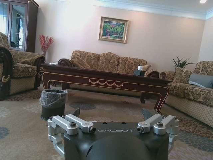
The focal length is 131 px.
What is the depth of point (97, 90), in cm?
283.8
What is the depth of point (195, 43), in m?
3.676
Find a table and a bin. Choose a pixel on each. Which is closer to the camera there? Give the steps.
Table: pixel (106, 80), depth ≈ 165.4 cm
Bin: pixel (53, 103), depth ≈ 116.7 cm
Comparison: 116.7 < 165.4
Closer: bin
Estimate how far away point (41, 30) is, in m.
3.600
